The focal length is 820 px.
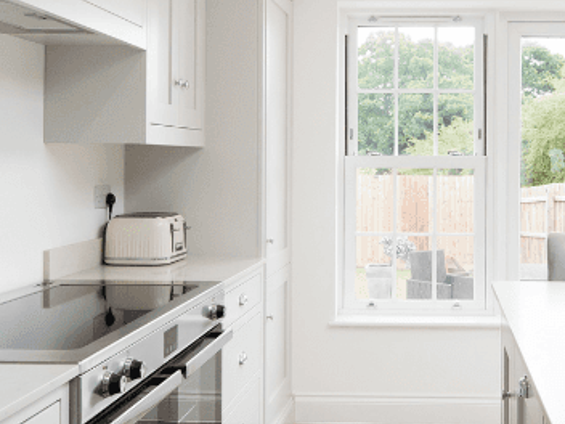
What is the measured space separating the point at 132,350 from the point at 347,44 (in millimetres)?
2614

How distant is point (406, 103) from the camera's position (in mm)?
4174

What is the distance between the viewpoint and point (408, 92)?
4.16 metres

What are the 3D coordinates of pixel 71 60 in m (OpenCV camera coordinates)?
(-0.70, -0.53, 2.91)

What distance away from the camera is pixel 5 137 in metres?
2.70

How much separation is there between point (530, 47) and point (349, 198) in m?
1.24

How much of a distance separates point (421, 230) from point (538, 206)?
0.63 metres

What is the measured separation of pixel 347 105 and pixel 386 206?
0.57 meters

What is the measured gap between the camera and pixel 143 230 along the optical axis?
10.6 feet

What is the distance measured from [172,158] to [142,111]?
2.56ft

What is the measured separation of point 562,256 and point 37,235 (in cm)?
206

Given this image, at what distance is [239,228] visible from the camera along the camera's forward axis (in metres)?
3.55

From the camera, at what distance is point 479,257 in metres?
4.18

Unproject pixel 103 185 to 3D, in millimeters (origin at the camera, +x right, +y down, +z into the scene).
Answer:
(-692, -120, 3447)

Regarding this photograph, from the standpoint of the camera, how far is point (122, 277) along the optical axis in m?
2.99

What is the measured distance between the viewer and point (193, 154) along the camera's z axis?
3.60m

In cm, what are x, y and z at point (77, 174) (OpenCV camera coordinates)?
(-74, -15, 322)

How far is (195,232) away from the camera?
11.7 ft
